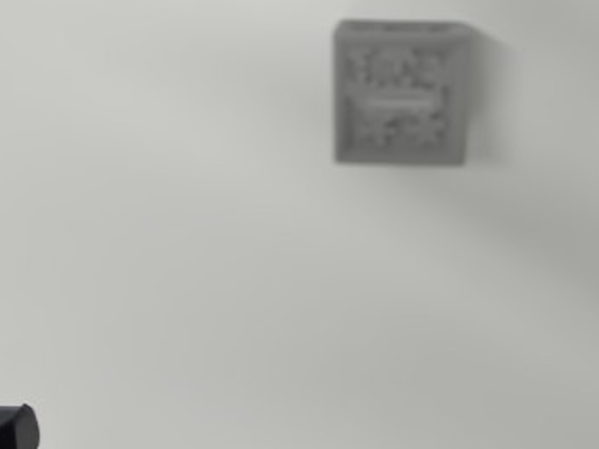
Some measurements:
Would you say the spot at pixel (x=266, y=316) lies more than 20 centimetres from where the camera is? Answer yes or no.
yes

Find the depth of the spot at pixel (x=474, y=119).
39 centimetres

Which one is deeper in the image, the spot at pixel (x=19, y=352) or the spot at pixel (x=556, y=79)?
the spot at pixel (x=19, y=352)

